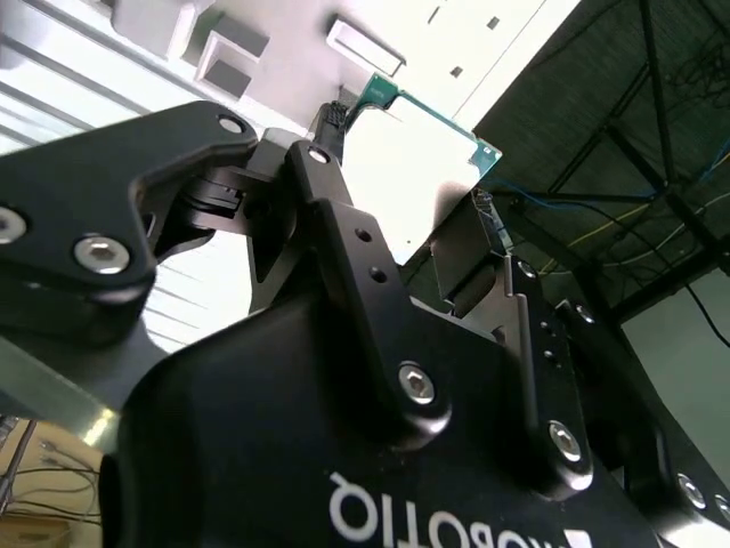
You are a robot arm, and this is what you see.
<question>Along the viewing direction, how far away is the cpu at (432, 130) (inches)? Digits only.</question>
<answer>5.8</answer>
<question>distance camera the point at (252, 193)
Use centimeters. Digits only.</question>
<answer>10.9</answer>
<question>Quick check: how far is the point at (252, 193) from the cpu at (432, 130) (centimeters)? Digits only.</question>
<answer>6.9</answer>
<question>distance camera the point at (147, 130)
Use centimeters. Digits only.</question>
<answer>9.0</answer>
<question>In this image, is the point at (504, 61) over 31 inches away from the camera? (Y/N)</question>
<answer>N</answer>
